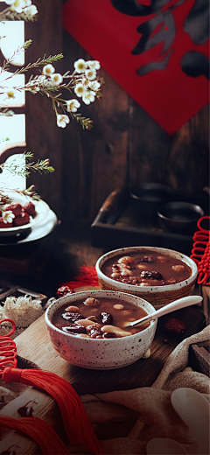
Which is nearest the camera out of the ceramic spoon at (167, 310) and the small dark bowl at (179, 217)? The ceramic spoon
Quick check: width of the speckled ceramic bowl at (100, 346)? Approximately 113 millimeters
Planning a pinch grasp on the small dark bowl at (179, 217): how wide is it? Approximately 77 millimeters
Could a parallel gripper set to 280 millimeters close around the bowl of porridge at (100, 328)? Yes
